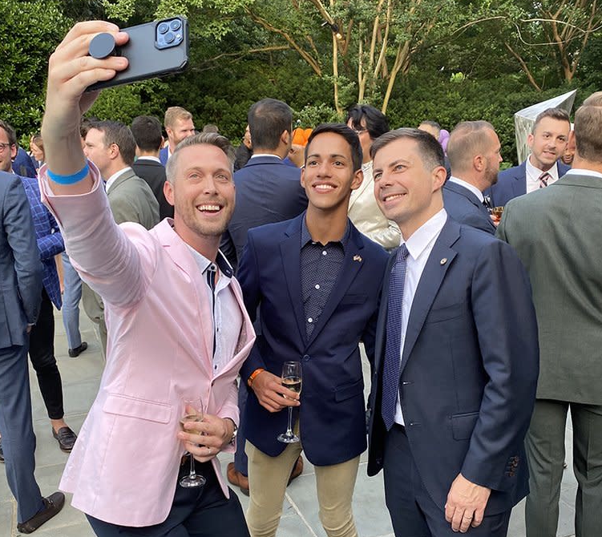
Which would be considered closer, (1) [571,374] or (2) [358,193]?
(1) [571,374]

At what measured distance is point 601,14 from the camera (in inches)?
688

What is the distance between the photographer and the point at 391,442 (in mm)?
2353

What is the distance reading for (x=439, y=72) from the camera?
19.9 metres

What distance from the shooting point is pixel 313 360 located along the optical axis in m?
2.63

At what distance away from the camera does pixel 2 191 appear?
3316mm

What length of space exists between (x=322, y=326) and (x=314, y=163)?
739mm

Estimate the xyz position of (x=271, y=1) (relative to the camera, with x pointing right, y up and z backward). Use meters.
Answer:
(-0.80, 7.19, -16.12)

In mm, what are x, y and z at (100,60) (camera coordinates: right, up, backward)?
(-428, 444, -1276)

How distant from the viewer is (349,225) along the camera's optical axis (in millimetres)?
2757

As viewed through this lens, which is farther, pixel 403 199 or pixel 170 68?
pixel 403 199

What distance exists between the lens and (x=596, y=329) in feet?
9.46

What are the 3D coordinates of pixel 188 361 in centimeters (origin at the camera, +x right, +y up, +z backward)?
(-36, -30, -192)

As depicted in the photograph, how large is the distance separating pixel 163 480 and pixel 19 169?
609 centimetres

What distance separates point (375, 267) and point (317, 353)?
0.47 meters

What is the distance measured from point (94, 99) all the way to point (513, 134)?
56.5 feet

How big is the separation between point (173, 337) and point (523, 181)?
13.5ft

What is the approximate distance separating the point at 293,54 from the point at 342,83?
388cm

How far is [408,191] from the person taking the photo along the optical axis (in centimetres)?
224

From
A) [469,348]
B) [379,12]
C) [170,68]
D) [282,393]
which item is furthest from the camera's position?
[379,12]

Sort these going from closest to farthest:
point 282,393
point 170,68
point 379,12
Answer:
point 170,68 < point 282,393 < point 379,12

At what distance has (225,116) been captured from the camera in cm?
1692

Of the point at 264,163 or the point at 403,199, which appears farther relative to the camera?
the point at 264,163
